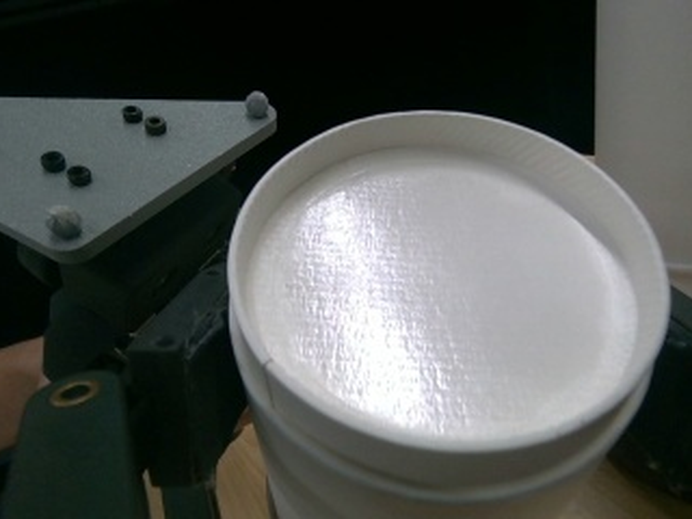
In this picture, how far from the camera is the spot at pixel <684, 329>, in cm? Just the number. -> 6.6
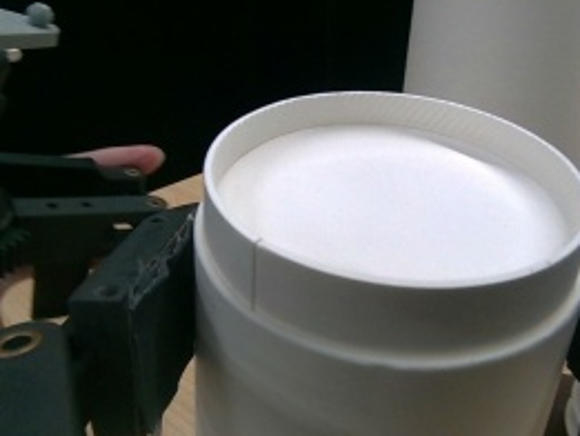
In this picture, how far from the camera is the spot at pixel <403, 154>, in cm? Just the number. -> 9.2
